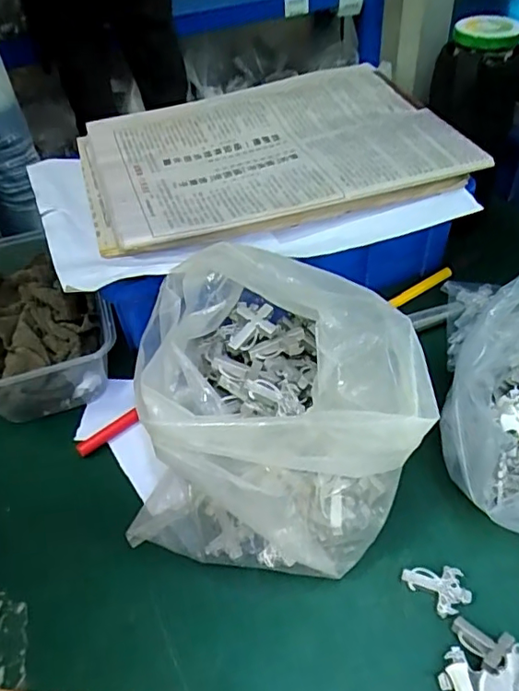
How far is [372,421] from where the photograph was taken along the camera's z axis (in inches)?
9.66

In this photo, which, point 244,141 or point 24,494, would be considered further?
point 244,141

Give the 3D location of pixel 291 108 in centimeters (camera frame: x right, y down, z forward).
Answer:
(2.6, -19.3, 44.9)

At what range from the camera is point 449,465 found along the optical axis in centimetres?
31.6

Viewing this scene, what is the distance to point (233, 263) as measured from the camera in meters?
0.292

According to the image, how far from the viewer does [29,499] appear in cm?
34.1

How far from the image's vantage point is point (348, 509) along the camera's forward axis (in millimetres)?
289

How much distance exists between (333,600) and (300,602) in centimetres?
1.8

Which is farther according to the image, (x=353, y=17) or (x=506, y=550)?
(x=353, y=17)

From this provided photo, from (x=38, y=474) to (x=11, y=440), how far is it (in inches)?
1.30

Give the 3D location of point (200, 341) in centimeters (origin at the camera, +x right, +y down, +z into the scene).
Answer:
(-3.3, -0.2, 31.3)

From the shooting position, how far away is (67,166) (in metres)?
0.444

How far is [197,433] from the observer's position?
0.268 metres

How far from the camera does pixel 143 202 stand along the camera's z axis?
37.7 cm

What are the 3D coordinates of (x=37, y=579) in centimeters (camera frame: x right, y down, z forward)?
(-12.4, 13.0, 30.8)

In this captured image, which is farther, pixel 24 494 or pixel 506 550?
pixel 24 494

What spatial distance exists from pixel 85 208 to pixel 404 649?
343 mm

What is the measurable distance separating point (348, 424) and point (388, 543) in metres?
0.102

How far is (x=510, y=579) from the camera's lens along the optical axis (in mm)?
295

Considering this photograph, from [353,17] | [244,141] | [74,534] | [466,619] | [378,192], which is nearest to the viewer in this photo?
[466,619]

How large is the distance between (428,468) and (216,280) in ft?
0.546

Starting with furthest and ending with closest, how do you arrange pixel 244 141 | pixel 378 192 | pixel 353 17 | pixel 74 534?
pixel 353 17
pixel 244 141
pixel 378 192
pixel 74 534

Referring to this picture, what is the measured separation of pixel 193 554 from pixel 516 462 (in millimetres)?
190
